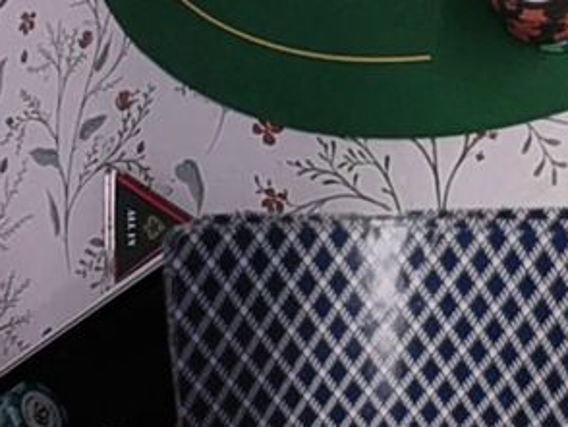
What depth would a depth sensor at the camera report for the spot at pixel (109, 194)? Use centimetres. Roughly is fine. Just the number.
35

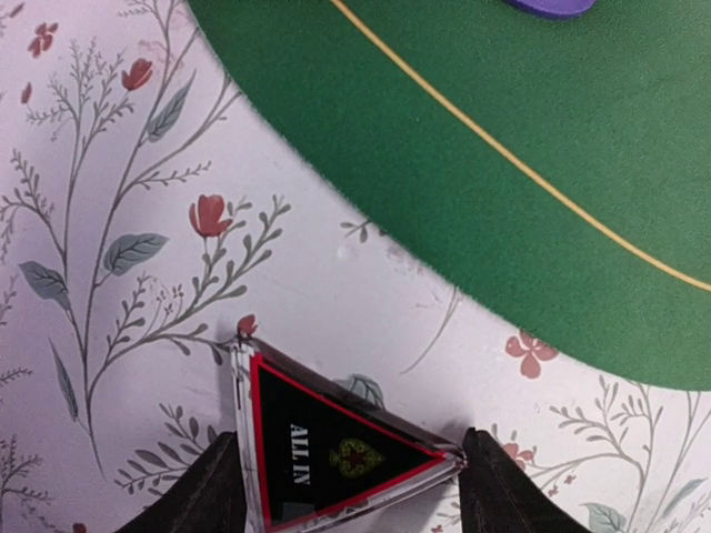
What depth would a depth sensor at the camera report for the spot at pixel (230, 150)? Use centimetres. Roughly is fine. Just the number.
9

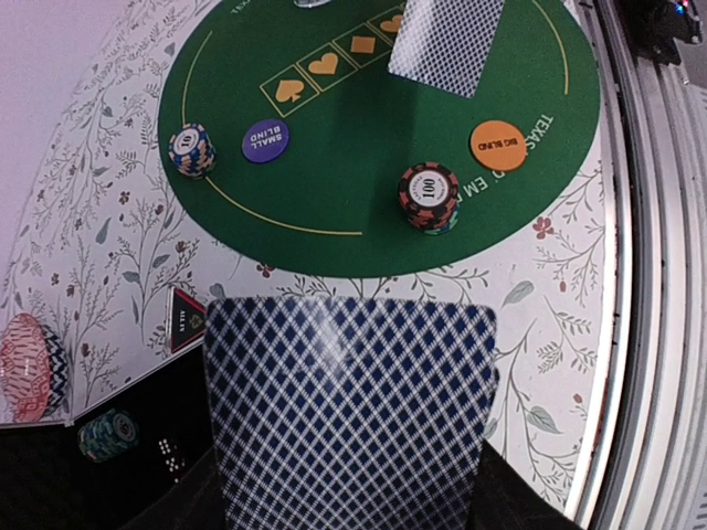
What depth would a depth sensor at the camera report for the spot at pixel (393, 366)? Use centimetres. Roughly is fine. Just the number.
7

